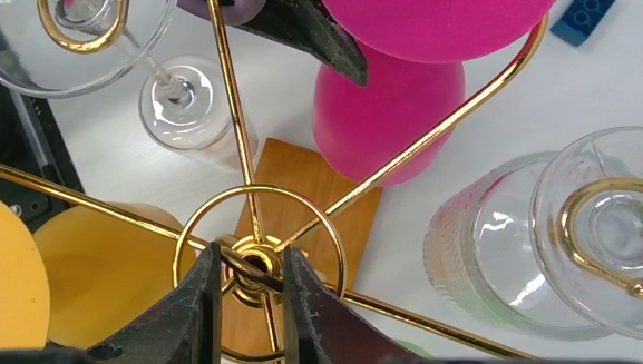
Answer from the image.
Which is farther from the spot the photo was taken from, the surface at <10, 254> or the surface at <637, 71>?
surface at <637, 71>
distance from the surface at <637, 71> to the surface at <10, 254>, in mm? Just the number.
547
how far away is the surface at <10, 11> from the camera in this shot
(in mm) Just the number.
148
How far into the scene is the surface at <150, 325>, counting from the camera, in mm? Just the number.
83
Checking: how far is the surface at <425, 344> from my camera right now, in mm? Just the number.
454
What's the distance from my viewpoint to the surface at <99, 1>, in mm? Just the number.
150
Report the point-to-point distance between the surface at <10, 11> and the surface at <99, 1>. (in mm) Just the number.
30
